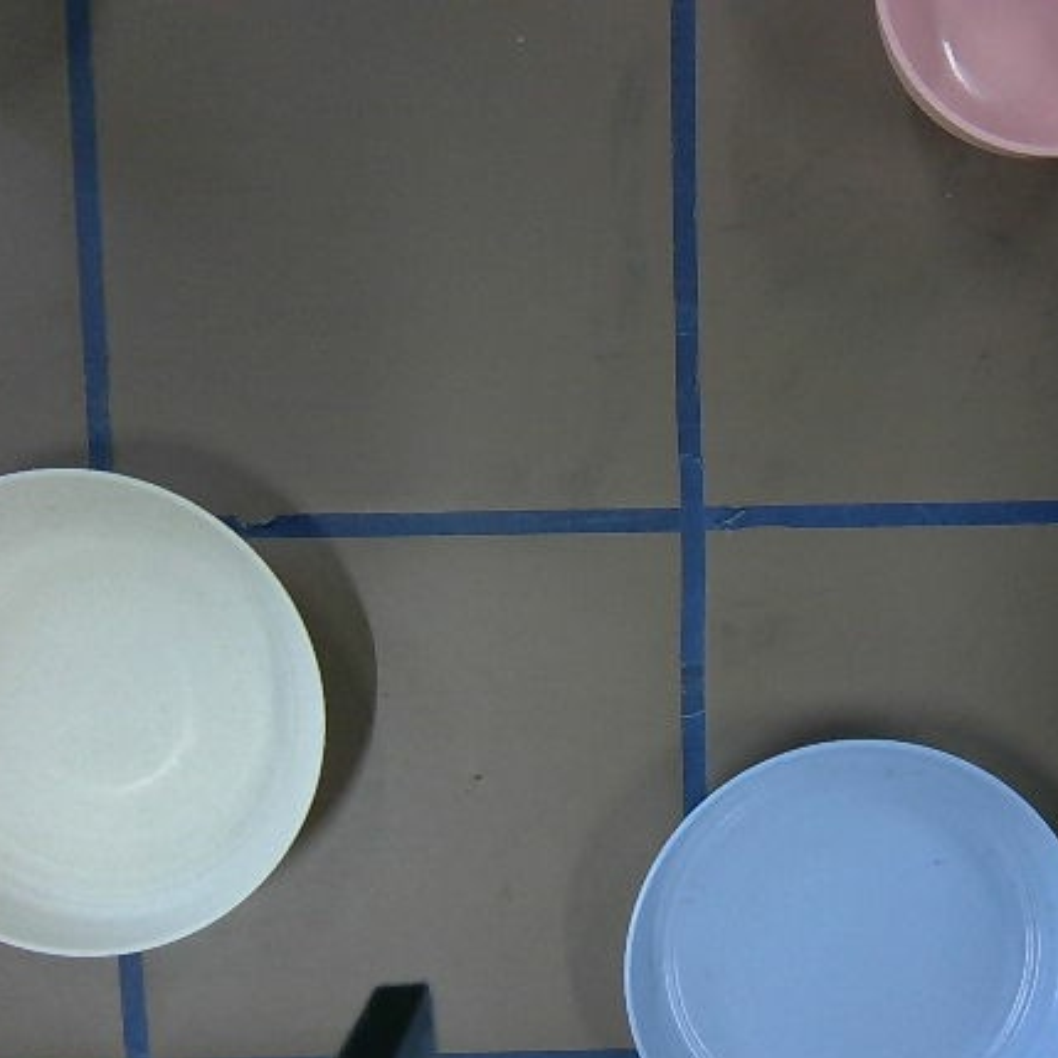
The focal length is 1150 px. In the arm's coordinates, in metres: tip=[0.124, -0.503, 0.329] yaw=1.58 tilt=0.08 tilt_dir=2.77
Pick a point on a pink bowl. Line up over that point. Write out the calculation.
Pink bowl: pixel (1056, 67)
Going straight down, the gripper lands at: (698, 696)
Error right in the image ≈ 0.150 m
Error up in the image ≈ 0.257 m
Image right, in the arm's axes = (cos(yaw), sin(yaw)) = (cos(1.58), sin(1.58)) = (-0.009, 1.000)
Image up, in the arm's axes = (-sin(yaw), cos(yaw)) = (-1.000, -0.009)
Move = error right × image right + error up × image up = 0.150 × (-0.009, 1.000) + 0.257 × (-1.000, -0.009) = (-0.258, 0.148) m
Goal = tip + move = (0.124, -0.503) + (-0.258, 0.148) = (-0.134, -0.355) m
Length of the move = √((-0.258)² + 0.148²) = 0.297 m
Lined up already (within 0.02 m)? 0.297 ≥ 0.02, so no
